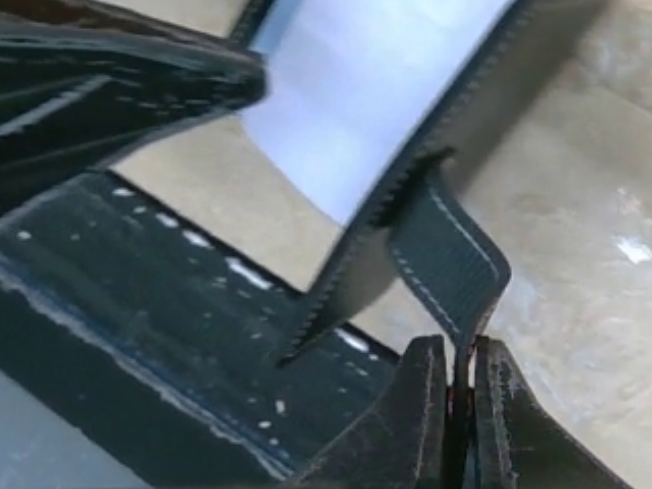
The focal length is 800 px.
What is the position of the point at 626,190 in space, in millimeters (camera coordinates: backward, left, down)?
(-206, -80, -15)

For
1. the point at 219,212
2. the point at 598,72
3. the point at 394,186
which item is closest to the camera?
the point at 394,186

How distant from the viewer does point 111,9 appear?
15.6 centimetres

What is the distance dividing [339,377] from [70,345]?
121mm

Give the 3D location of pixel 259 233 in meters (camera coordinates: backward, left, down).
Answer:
(-0.278, 0.021, -0.004)

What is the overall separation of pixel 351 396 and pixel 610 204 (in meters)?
0.111

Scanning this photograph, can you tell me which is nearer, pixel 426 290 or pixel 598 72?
pixel 426 290

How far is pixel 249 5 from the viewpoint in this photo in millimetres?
243

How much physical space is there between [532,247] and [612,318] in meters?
0.030

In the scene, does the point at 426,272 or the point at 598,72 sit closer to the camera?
the point at 426,272

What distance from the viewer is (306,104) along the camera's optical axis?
240 millimetres

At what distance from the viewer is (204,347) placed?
0.988ft

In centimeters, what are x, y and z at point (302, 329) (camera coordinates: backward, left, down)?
(-17.9, 0.5, 1.9)

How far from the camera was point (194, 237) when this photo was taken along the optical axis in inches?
11.47

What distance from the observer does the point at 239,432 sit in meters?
0.301

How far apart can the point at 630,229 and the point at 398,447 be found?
141 mm

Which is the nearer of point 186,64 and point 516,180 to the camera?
point 186,64

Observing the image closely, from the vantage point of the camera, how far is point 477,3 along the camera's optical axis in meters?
0.203

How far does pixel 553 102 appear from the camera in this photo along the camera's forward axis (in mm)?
210

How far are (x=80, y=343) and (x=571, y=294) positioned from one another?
198mm

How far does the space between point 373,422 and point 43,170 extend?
10.3 centimetres

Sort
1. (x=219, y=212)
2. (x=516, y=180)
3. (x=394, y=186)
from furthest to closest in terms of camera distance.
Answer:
(x=219, y=212)
(x=516, y=180)
(x=394, y=186)

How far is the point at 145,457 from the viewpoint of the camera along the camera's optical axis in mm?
331
